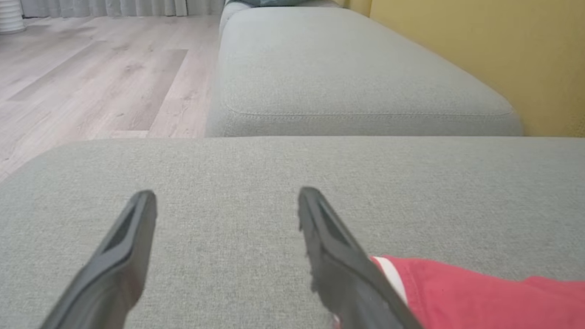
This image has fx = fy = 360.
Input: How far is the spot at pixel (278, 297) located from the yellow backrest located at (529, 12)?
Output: roughly 77.5 centimeters
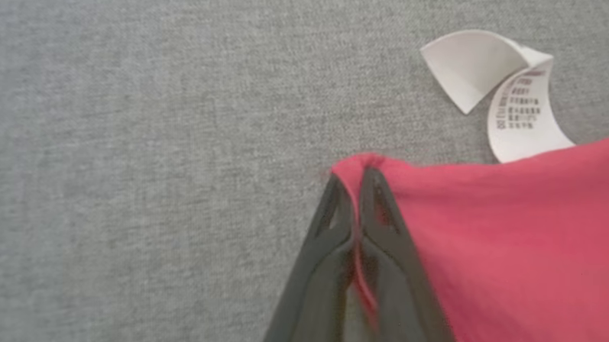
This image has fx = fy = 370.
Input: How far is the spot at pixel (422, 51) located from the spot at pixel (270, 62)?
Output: roughly 4.6 centimeters
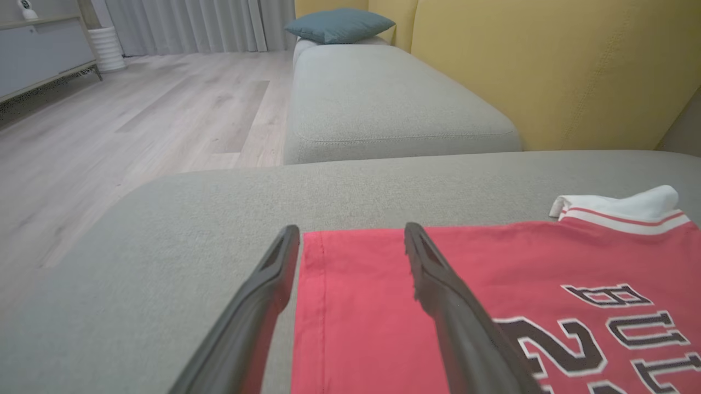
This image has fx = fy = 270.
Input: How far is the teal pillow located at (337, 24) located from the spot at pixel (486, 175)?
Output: roughly 143.6 centimeters
